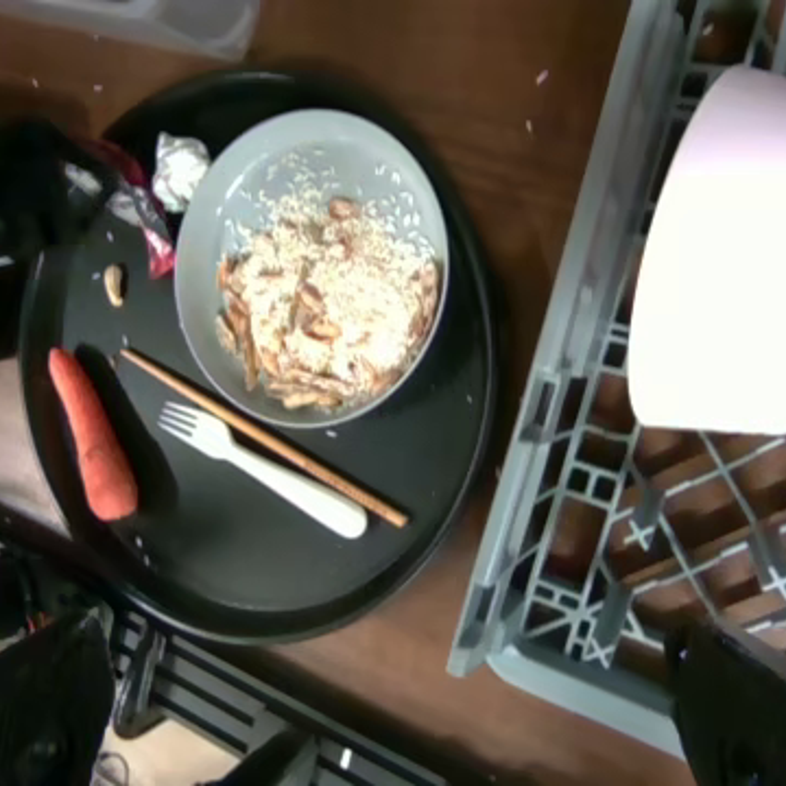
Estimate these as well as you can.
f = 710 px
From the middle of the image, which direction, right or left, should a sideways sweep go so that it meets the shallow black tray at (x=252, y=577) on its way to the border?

left

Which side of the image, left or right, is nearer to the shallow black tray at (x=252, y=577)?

left

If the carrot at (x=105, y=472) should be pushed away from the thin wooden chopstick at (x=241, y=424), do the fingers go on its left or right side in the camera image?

right

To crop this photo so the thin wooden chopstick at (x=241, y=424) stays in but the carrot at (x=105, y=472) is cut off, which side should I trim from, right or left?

left

